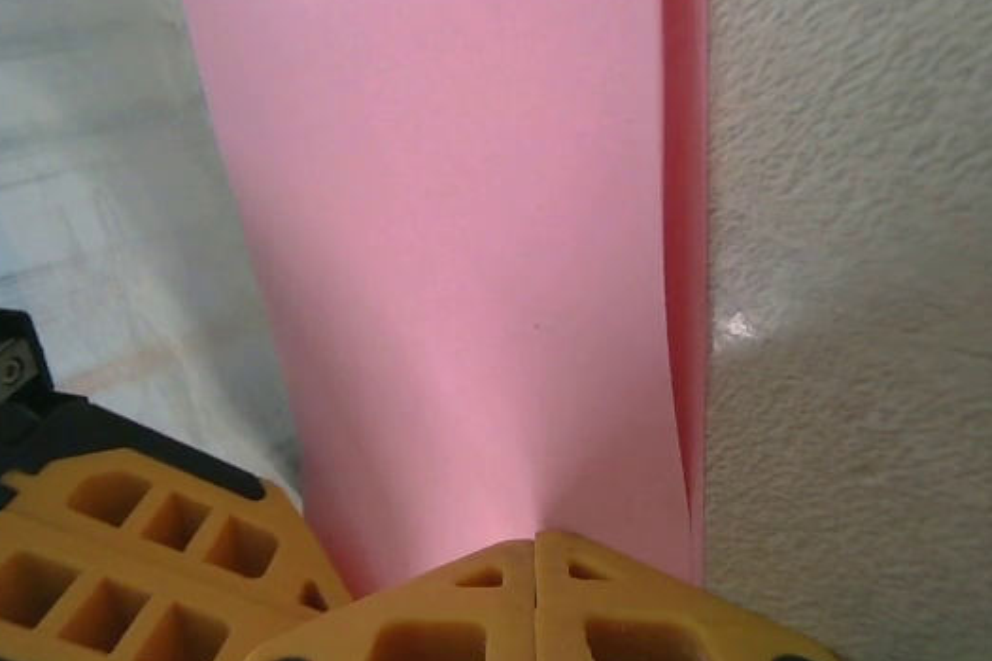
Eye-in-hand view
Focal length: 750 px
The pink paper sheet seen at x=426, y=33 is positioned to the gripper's left.
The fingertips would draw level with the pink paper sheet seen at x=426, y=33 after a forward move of 0.9 cm.
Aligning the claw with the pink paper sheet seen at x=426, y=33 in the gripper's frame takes 1.2 cm left and 6.3 cm up.
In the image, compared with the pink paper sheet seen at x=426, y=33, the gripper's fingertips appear lower.
